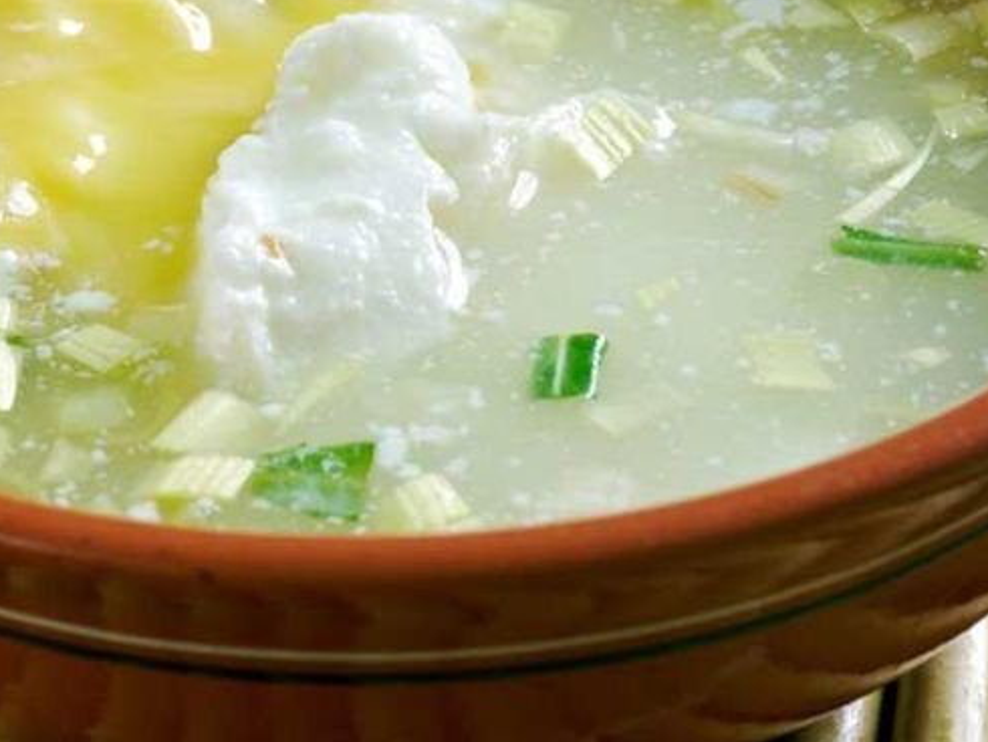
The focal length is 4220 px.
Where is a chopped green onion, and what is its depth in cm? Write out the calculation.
Pixel: (906, 251)
Opposite edges: (833, 240), (980, 261)
Span in the image = sqrt((980 - 833)**2 + (261 - 240)**2) = 148 px
Real span ~ 1.5 cm
Distance from the camera = focal length * real span / span in the image = 4220 * 1.5 / 148 = 42.8 cm
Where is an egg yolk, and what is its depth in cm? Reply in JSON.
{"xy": [23, 99], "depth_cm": 44.0}
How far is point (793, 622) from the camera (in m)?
0.38
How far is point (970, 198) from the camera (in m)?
0.44
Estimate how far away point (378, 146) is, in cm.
43.4
